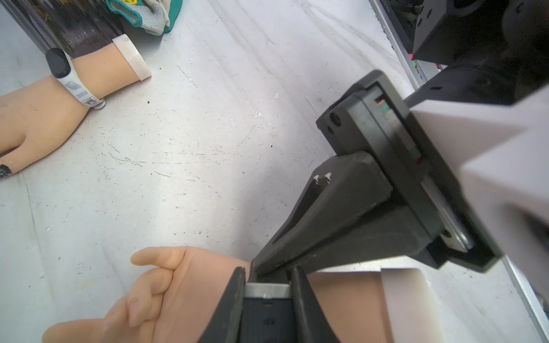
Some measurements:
[INFO] nearest to cam (the black-strapped watch at [267, 320]|the white-banded watch at [68, 74]): The black-strapped watch.
[INFO] Euclidean distance point [214, 79] to the black-strapped watch at [267, 320]: 10.6 inches.
[INFO] closer: point [431, 238] or point [161, 87]: Point [431, 238].
[INFO] point [214, 79] observed depth: 10.6 inches.
[INFO] point [55, 244]–the white-banded watch at [68, 74] distance: 6.5 inches.
[INFO] distance from camera to point [114, 283]: 6.9 inches.
[INFO] point [44, 170] depth from viewpoint: 8.7 inches.
